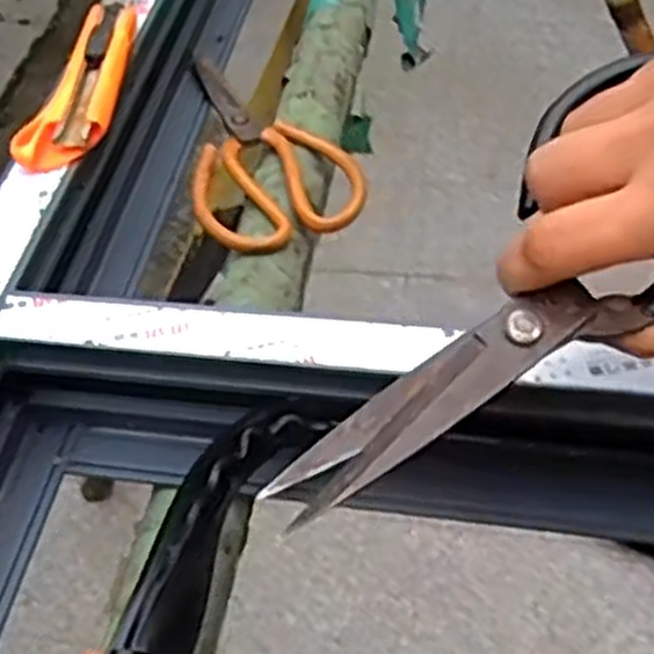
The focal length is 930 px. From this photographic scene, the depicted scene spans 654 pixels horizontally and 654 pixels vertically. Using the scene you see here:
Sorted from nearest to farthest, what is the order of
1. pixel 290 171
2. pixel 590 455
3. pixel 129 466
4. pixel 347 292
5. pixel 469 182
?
pixel 590 455 → pixel 129 466 → pixel 290 171 → pixel 347 292 → pixel 469 182

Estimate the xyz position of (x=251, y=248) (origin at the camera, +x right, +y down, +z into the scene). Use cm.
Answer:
(-4.3, -4.5, 52.5)

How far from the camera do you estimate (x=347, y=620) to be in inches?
59.04

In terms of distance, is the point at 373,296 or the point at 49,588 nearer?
the point at 49,588

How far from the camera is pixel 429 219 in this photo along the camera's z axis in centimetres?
204.4

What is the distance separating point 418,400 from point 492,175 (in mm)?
1977

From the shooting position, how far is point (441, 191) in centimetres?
215.1

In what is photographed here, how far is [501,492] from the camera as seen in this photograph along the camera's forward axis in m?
0.399

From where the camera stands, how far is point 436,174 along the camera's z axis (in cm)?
219.3

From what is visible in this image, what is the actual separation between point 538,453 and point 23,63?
256.2cm

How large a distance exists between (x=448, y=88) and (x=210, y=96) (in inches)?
72.25

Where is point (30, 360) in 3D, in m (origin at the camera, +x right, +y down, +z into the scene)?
(-0.135, 0.015, 0.417)

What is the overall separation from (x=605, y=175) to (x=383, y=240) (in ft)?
5.698

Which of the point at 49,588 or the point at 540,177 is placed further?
the point at 49,588

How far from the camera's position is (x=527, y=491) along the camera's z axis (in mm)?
398

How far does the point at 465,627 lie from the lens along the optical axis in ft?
4.817

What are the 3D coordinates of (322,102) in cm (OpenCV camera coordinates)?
(-0.3, -15.2, 62.6)

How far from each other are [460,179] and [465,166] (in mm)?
49

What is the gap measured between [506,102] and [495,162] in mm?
214

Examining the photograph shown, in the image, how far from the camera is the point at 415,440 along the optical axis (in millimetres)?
296

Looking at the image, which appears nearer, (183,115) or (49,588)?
(183,115)

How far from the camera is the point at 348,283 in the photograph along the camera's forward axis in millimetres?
1990

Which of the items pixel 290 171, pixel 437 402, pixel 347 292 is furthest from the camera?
pixel 347 292
